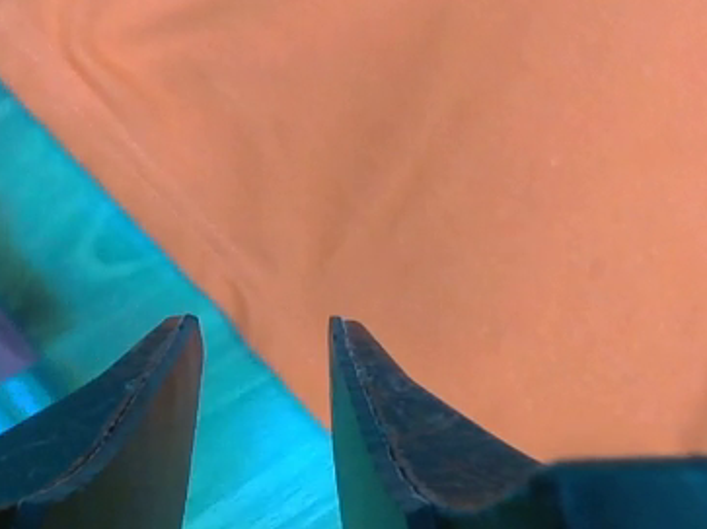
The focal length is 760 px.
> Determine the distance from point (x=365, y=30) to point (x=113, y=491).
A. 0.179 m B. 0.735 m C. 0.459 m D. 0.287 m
A
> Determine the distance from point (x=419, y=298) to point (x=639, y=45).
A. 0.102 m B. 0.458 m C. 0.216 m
A
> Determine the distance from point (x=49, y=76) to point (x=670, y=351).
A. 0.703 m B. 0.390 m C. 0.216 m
C
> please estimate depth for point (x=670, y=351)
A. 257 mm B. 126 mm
A
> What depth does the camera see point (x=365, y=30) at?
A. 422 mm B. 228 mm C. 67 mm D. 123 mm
B
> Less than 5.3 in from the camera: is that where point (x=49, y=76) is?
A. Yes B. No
B
